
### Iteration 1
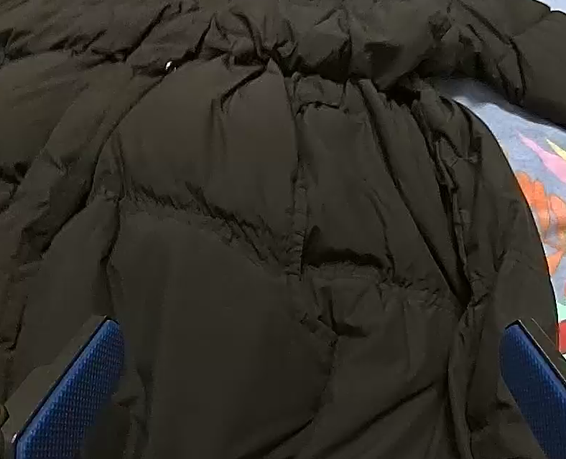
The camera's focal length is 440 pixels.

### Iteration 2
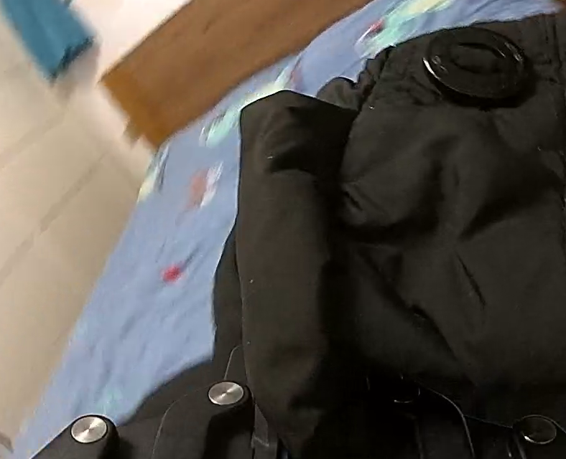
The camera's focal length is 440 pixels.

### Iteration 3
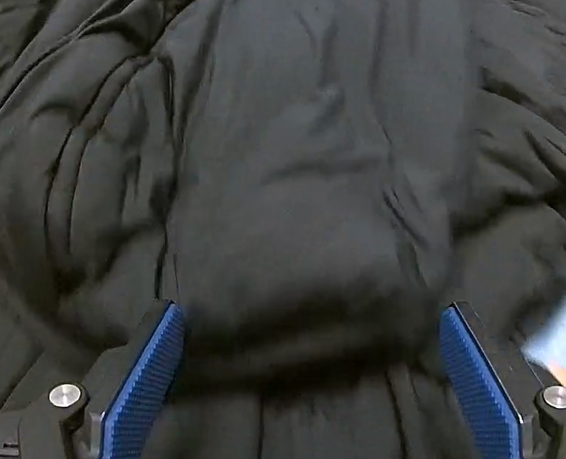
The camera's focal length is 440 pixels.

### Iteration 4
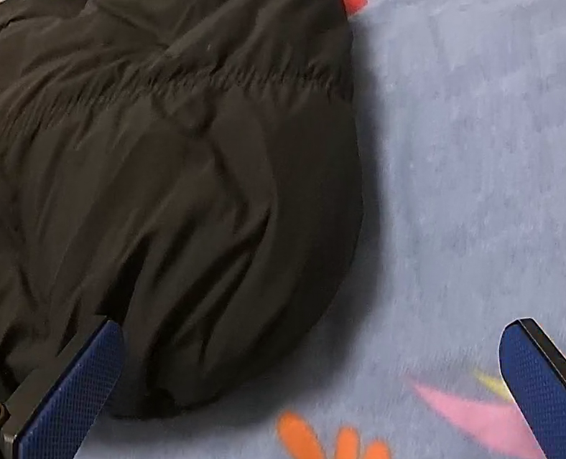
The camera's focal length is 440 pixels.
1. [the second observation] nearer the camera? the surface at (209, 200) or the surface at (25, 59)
the surface at (209, 200)
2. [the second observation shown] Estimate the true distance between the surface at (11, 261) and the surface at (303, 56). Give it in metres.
1.194 metres
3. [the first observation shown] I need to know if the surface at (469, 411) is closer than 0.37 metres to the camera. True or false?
true
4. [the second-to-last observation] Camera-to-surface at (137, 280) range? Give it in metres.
0.138 metres
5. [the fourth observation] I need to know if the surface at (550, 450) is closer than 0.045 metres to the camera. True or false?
false
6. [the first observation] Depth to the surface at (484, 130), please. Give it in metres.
0.261 metres
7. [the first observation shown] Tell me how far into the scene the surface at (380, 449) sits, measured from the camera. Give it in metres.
0.181 metres
